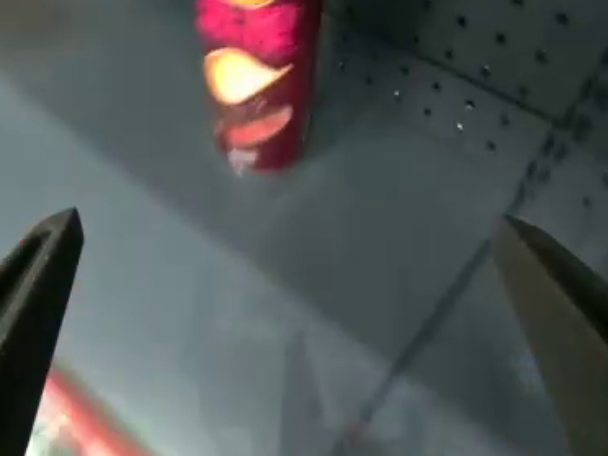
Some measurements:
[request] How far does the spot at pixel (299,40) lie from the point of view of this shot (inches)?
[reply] 12.1 inches
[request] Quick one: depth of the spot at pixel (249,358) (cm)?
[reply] 31.9 centimeters
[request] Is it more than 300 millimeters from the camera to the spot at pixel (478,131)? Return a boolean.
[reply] true
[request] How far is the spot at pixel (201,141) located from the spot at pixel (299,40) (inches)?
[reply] 5.3 inches
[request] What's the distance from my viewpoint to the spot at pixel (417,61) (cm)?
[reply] 38.2 centimeters
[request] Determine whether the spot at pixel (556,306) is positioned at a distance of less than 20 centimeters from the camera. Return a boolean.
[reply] true
